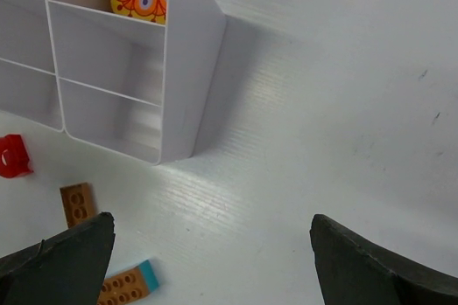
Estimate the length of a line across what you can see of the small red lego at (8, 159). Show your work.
Physical size ≈ 4.6 cm
Edges: (1, 137), (14, 176)
Size in pixels = √((14 − 1)² + (176 − 137)²) = 41 px
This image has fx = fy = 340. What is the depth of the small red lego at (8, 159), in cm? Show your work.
Depth = focal length × physical size / size in pixels = 340 × 4.6 / 41 = 38.1 cm
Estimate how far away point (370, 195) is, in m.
0.294
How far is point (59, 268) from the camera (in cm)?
10.2
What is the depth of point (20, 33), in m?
0.323
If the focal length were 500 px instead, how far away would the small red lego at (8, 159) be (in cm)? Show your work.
Depth = focal length × physical size / size in pixels = 500 × 4.6 / 41 = 56.1 cm
